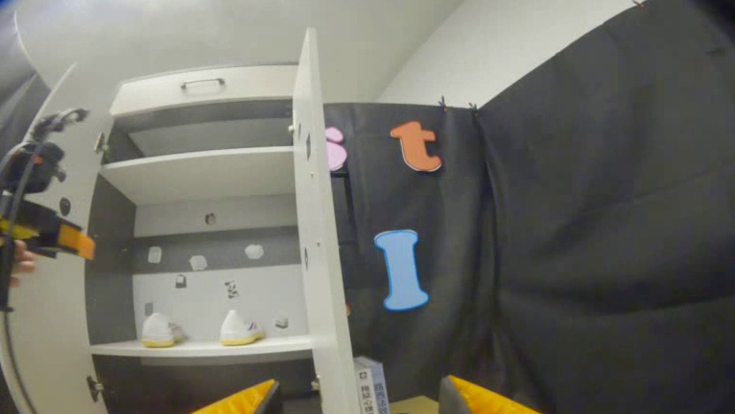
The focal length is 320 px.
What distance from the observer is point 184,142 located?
78.1 cm

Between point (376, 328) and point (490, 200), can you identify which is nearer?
point (376, 328)

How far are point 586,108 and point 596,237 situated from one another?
47.8 centimetres

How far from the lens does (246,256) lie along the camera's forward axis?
2.570ft

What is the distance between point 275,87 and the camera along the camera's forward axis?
0.71m

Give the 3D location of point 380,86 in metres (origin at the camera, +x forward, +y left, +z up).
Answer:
(2.537, -0.118, 1.212)

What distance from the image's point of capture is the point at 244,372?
25.07 inches

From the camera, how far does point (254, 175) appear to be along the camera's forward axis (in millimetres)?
746

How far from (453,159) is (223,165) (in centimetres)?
91.3

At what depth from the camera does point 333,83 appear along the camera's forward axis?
239.3cm

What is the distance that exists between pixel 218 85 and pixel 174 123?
0.17 metres

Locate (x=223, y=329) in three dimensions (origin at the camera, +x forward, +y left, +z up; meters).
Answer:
(0.495, 0.278, -0.256)

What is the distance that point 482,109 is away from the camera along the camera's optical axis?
1.33 meters

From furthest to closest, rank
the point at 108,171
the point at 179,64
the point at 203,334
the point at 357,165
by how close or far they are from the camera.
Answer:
1. the point at 179,64
2. the point at 357,165
3. the point at 203,334
4. the point at 108,171

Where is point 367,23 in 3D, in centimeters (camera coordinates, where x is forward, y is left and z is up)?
(179.3, -0.9, 147.0)

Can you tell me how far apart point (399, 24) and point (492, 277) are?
193.8 centimetres

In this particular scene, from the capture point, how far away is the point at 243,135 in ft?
2.73

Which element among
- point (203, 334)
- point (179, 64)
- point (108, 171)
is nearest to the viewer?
point (108, 171)

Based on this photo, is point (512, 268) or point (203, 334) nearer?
point (203, 334)

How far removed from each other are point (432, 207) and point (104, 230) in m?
1.07

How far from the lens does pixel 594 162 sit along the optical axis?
76.3 centimetres

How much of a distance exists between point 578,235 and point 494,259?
38.9 cm
